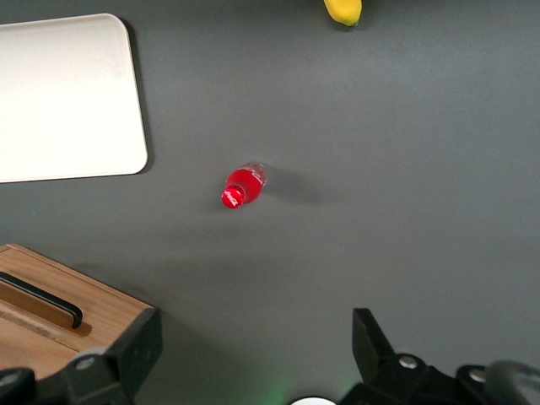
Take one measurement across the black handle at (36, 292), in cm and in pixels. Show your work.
True size ≈ 15.0 cm
Endpoints: (8, 273), (81, 322)
Size in pixels = √((81 - 8)² + (322 - 273)²) = 88 px
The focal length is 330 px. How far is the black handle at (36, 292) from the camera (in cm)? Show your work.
Distance = focal length · true size / size in pixels = 330 · 15.0 / 88 = 56.2 cm
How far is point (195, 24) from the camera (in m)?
0.536
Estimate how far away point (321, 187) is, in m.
0.585
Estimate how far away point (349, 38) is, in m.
0.524
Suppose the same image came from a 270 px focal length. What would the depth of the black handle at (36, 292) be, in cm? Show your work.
Distance = focal length · true size / size in pixels = 270 · 15.0 / 88 = 46.0 cm
